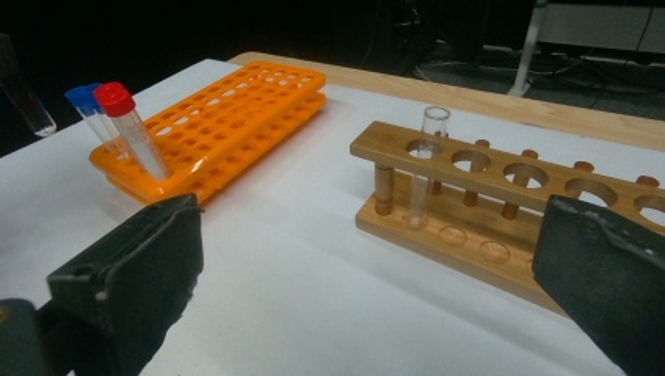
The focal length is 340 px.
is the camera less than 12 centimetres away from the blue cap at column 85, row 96 No.
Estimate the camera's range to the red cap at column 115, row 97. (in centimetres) The camera is 23.5 centimetres from the red cap at column 115, row 97.
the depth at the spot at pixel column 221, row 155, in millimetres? About 313 millimetres from the camera.
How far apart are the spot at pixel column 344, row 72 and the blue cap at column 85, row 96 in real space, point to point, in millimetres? Somewhere around 388 millimetres.
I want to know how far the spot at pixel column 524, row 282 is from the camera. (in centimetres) Its depth is about 21.6 centimetres.
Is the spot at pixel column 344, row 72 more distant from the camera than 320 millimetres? Yes.
